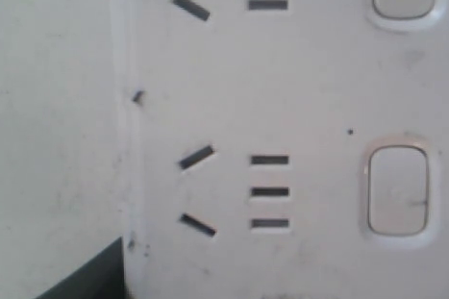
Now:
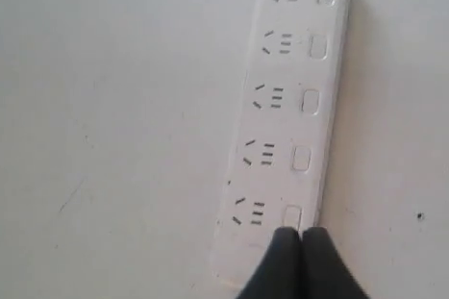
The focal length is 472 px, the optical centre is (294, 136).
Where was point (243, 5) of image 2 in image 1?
out of view
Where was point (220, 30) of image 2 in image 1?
out of view
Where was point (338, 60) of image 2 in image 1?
out of view
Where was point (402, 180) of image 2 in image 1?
out of view
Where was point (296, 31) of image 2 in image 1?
out of view
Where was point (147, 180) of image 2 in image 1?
out of view
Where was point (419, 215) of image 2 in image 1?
out of view
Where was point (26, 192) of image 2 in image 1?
out of view
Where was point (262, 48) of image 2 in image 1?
out of view
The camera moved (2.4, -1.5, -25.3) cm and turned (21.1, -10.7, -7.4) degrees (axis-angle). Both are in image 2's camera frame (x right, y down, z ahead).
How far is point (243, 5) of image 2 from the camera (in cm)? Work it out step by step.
In image 1: out of view, so can't triangulate
Estimated depth ~ 40.5 cm
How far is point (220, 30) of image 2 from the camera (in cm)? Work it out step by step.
In image 1: out of view, so can't triangulate
Estimated depth ~ 40.5 cm
